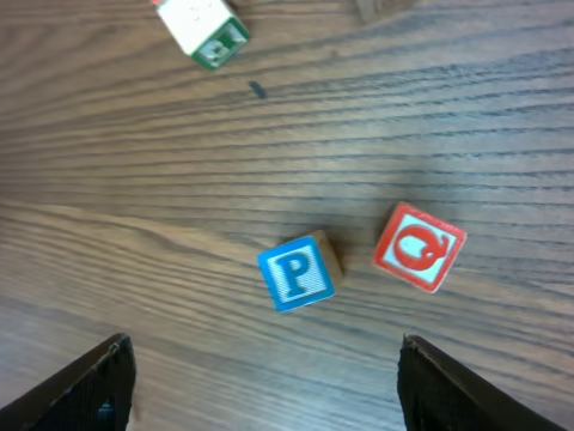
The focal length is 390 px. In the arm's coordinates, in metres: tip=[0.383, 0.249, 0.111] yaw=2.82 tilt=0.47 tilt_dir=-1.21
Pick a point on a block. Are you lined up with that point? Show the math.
Block: at (420, 244)
Spot straight below the gripper: (322, 279)
Gap right in the picture ≈ 0.040 m
Gap up in the picture ≈ 0.018 m
Picture right, in the arm's axes = (cos(yaw), sin(yaw)) = (cos(2.82), sin(2.82)) = (-0.949, 0.316)
Picture up, in the arm's axes = (-sin(yaw), cos(yaw)) = (-0.316, -0.949)
Move = gap right × picture right + gap up × picture up = 0.040 × (-0.949, 0.316) + 0.018 × (-0.316, -0.949) = (-0.044, -0.004) m
New position = tip + move = (0.383, 0.249) + (-0.044, -0.004) = (0.339, 0.245) m
Distance to move = √((-0.044)² + (-0.004)²) = 0.044 m
Lined up (within 0.02 m)? 0.044 ≥ 0.02, so no
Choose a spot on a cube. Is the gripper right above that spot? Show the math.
Cube: at (202, 23)
Spot straight below the gripper: (322, 279)
Gap right in the picture ≈ -0.060 m
Gap up in the picture ≈ 0.120 m
Picture right, in the arm's axes = (cos(yaw), sin(yaw)) = (cos(2.82), sin(2.82)) = (-0.949, 0.316)
Picture up, in the arm's axes = (-sin(yaw), cos(yaw)) = (-0.316, -0.949)
Move = gap right × picture right + gap up × picture up = -0.060 × (-0.949, 0.316) + 0.120 × (-0.316, -0.949) = (0.019, -0.133) m
New position = tip + move = (0.383, 0.249) + (0.019, -0.133) = (0.402, 0.116) m
Distance to move = √(0.019² + (-0.133)²) = 0.134 m
Lined up (within 0.02 m)? 0.134 ≥ 0.02, so no
